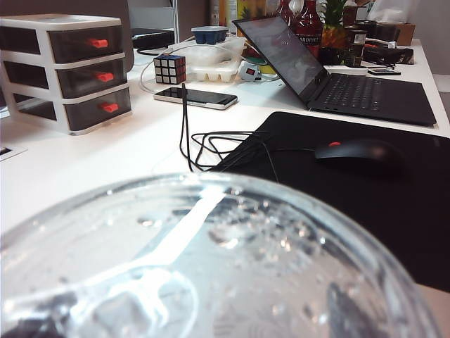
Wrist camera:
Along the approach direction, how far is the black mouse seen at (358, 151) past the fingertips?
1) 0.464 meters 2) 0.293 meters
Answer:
2
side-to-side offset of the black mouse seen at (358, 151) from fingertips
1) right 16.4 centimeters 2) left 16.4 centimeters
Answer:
1
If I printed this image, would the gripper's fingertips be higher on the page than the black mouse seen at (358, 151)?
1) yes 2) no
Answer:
2
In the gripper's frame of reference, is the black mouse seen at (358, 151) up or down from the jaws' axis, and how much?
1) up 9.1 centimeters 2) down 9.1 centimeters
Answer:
2
